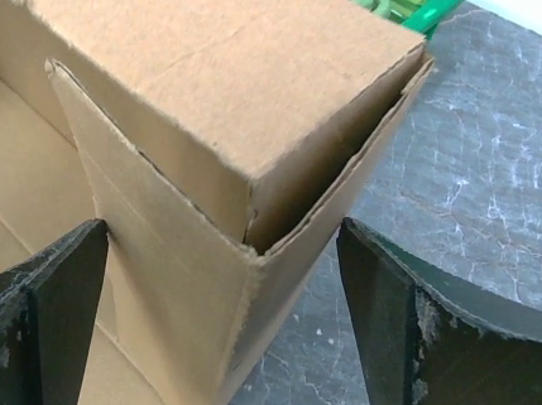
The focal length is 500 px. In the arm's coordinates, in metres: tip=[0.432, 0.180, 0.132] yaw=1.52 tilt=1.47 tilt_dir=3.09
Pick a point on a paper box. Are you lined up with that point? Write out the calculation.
Paper box: pixel (234, 96)
Spot straight below the gripper: (220, 232)
Gap right in the image ~ -0.002 m
Gap up in the image ~ -0.006 m, ignoring height (the point only appears above the landing spot because of the viewpoint)
Image right, in the arm's axes = (cos(yaw), sin(yaw)) = (cos(1.52), sin(1.52)) = (0.051, 0.999)
Image up, in the arm's axes = (-sin(yaw), cos(yaw)) = (-0.999, 0.051)
Move = gap right * image right + gap up * image up = -0.002 * (0.051, 0.999) + (-0.006) * (-0.999, 0.051) = (0.006, -0.002) m
New position = tip + move = (0.432, 0.180) + (0.006, -0.002) = (0.438, 0.178) m
Length of the move = sqrt(0.006**2 + (-0.002)**2) = 0.006 m
Lined up (within 0.02 m)? 0.006 < 0.02, so yes
